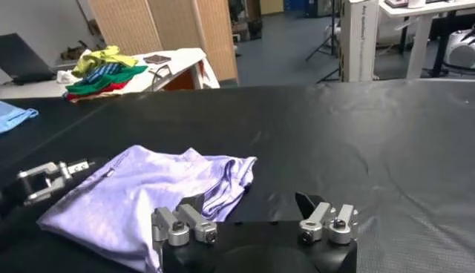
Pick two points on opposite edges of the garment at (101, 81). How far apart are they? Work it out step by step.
Real size ~ 32.2 cm
Edges: (70, 92), (147, 67)
Size in pixels = sqrt((147 - 70)**2 + (92 - 67)**2) = 81 px
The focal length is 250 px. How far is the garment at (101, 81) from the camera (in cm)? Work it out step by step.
Distance from the camera = focal length * real size / size in pixels = 250 * 32.2 / 81 = 99.4 cm
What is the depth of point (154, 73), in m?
1.03
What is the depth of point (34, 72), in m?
1.34
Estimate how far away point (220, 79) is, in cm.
286.3
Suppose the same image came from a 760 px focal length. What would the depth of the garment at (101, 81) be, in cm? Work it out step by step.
Distance from the camera = focal length * real size / size in pixels = 760 * 32.2 / 81 = 302.1 cm
